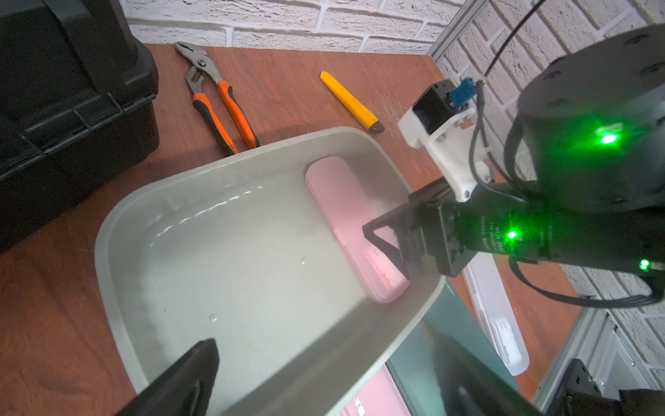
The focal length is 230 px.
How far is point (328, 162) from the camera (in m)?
0.353
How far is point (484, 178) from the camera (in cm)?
19.8
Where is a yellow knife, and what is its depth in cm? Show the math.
Position in the image: (351, 103)
Edge pixels: (320, 73), (379, 132)
Span in the image = √((379 − 320)² + (132 − 73)²) = 83 px
Physical span ≈ 15.7 cm
Distance = focal length × physical span ÷ span in the image = 230 × 15.7 ÷ 83 = 43.5 cm
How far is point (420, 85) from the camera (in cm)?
59.2
